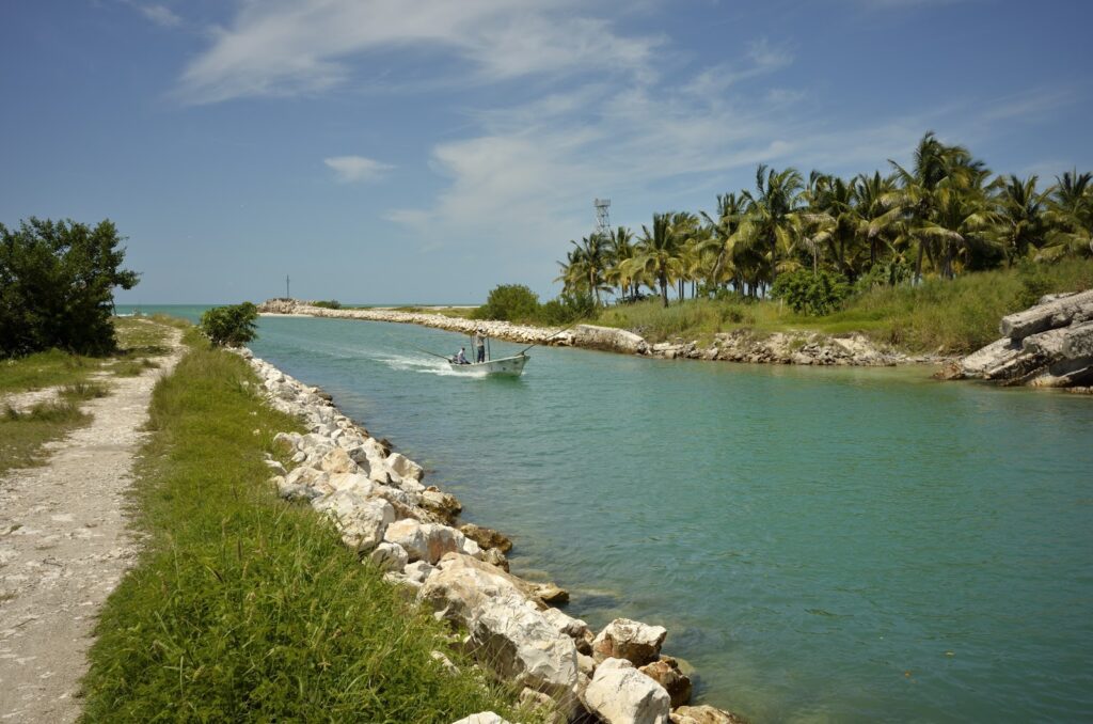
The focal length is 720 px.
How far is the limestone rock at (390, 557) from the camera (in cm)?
668.0
